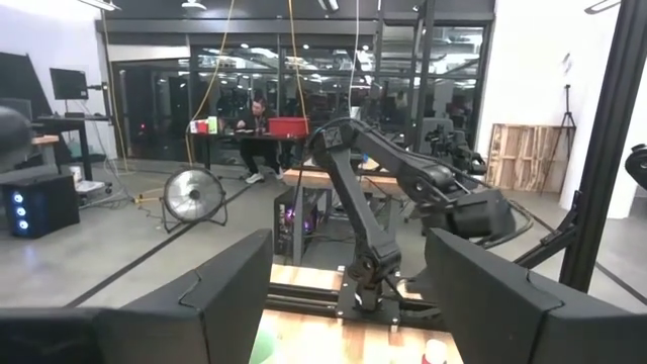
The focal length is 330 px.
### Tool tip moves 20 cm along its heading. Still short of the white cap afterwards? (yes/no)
yes

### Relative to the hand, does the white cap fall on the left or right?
right

